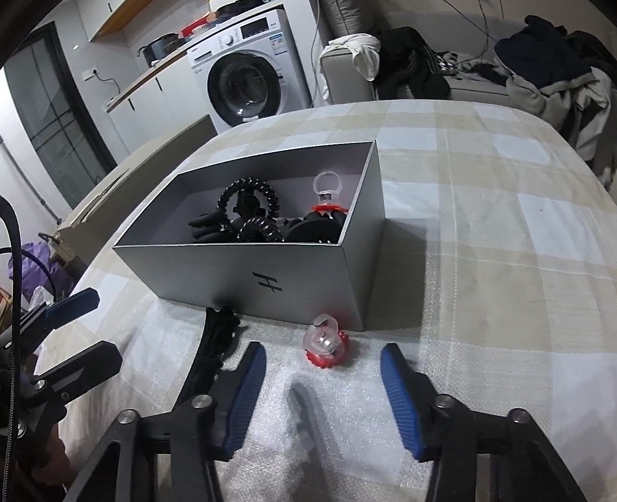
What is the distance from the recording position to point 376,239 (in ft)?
0.527

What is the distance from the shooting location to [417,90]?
32.65 inches

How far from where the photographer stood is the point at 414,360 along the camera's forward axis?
0.385 ft

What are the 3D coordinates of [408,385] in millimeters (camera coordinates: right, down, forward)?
(34, 46, 79)

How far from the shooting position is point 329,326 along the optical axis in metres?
0.128

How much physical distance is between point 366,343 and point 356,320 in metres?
0.015

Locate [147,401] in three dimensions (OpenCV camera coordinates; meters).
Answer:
(-0.113, 0.099, 0.138)

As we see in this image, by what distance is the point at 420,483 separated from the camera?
74 mm

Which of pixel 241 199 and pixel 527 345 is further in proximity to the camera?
pixel 241 199

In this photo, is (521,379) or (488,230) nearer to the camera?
(521,379)

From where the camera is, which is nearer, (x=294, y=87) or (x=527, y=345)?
(x=527, y=345)

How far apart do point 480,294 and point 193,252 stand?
160mm

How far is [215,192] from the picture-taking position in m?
0.229

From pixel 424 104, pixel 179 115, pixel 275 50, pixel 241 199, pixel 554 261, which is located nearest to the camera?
pixel 554 261

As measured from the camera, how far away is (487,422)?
0.188 ft

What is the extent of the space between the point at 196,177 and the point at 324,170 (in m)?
0.120

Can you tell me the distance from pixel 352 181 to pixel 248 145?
1.011 ft

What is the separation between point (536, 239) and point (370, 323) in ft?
0.457

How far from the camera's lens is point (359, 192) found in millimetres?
119

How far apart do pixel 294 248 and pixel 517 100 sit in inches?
43.41

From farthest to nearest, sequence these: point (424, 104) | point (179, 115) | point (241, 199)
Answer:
point (179, 115)
point (424, 104)
point (241, 199)

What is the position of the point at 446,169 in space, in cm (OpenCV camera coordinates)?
(13.0, -8.2, 22.6)

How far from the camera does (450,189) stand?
20.2cm
